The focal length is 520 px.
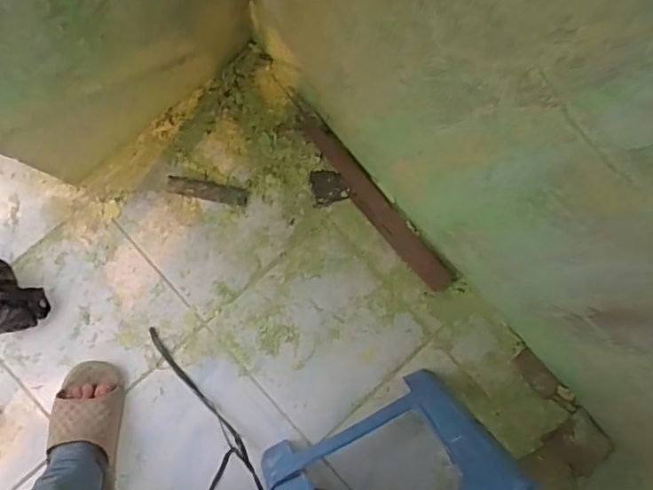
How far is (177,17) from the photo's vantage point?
738 millimetres

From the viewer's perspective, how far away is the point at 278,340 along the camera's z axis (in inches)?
36.89

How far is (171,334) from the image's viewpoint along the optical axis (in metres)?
0.918

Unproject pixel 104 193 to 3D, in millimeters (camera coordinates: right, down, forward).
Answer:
(-401, -92, 933)

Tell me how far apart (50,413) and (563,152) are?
0.877 m

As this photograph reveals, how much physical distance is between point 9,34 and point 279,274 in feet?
1.823

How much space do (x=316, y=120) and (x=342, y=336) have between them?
0.413 meters

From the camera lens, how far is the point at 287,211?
0.964m

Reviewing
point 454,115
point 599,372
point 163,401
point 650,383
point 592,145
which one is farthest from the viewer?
point 163,401

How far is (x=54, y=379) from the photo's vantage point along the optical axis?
0.890 m

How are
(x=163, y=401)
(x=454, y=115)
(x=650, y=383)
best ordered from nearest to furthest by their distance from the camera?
(x=454, y=115) < (x=650, y=383) < (x=163, y=401)

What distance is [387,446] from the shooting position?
945mm

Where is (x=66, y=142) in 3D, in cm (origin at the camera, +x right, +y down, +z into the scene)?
(-39.7, -15.6, 79.0)

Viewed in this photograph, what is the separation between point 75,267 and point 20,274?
9.0 centimetres

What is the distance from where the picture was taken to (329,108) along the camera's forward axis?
94.1 cm

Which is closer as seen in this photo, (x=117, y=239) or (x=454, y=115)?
(x=454, y=115)

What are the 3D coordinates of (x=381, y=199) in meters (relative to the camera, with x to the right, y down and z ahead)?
(0.102, -0.086, 0.972)

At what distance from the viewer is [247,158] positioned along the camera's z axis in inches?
38.22

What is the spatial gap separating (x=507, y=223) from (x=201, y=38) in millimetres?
571

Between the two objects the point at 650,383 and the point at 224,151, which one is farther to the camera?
the point at 224,151

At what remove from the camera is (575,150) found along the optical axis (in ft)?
1.571

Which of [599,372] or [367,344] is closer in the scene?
[599,372]

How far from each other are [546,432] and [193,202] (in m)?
0.787
